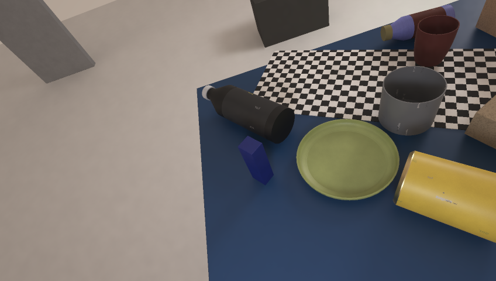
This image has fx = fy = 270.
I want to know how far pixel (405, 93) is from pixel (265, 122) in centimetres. 24.6
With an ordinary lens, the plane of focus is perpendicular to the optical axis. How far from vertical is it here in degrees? 49
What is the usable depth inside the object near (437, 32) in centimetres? 6.8
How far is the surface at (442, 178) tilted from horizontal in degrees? 12
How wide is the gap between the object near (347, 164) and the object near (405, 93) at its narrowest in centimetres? 1.7
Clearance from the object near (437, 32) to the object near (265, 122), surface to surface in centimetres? 25.7
